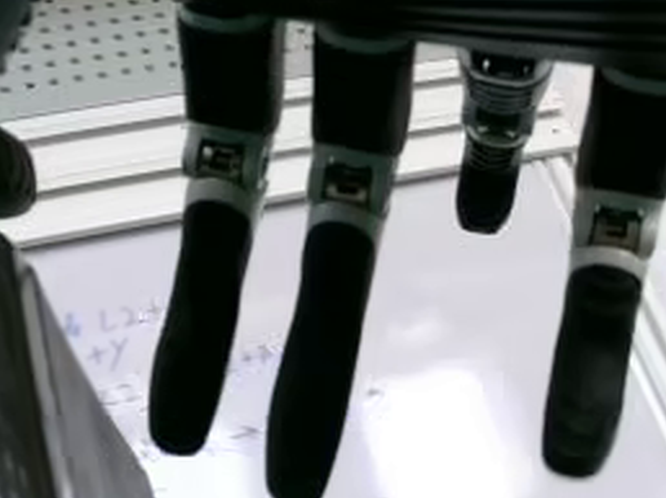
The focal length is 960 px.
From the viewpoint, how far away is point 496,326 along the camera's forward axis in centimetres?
73.8

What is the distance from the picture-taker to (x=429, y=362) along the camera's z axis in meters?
0.716

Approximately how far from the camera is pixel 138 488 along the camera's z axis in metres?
0.276

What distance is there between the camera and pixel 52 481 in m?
0.208

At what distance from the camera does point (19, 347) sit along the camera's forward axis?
0.224m

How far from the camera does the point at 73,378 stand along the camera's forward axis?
250mm

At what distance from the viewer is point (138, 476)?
0.283m

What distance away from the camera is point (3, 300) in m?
0.229
